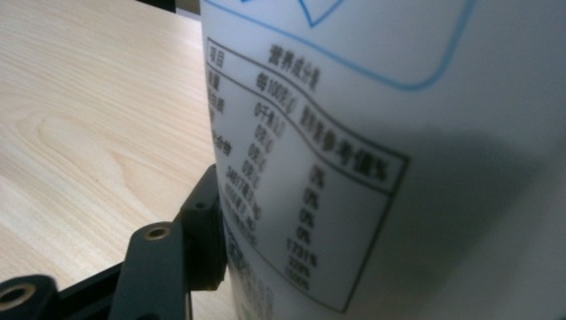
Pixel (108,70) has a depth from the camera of 29.6 cm.
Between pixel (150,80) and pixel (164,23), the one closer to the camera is pixel (150,80).
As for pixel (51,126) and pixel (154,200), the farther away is pixel (51,126).
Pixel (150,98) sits 26.4 cm from the camera.
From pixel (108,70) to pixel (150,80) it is 4.7 cm.
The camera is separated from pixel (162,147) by 21.1 cm.
